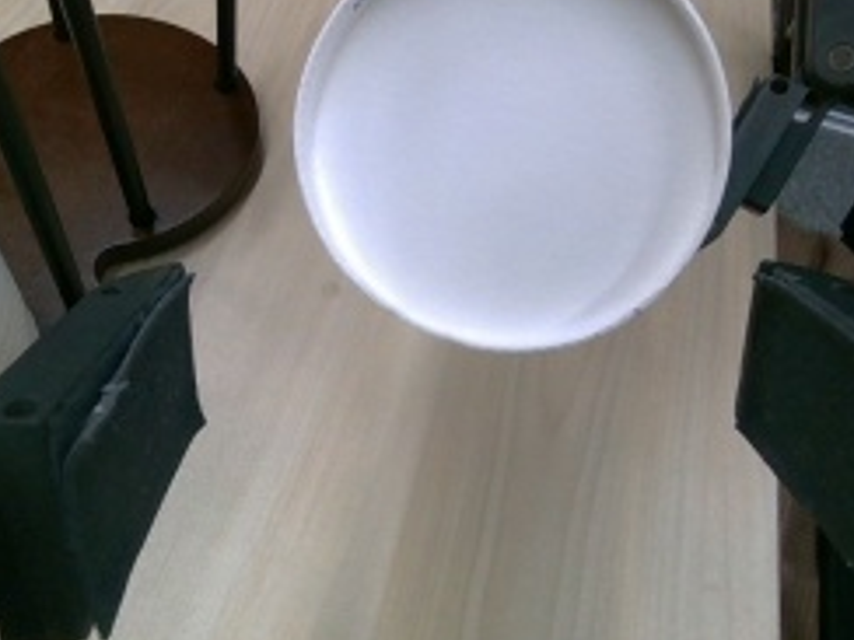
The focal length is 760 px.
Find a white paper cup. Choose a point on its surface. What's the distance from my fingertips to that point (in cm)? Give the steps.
Where the fingertips would meet: at (457, 309), depth ~ 11.4 cm
White paper cup: at (512, 113), depth ~ 9.5 cm
Ahead = object depth - fingertip depth = 9.5 - 11.4 = -1.9 cm
Right of the fingertips ~ 0.5 cm
Down from the fingertips ~ -2.6 cm
Distance = sqrt(ahead**2 + right**2 + down**2) = sqrt((-1.9)**2 + 0.5**2 + (-2.6)**2) = 3.3 cm
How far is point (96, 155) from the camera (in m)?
0.252
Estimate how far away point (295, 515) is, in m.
0.208
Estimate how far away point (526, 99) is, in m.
0.094
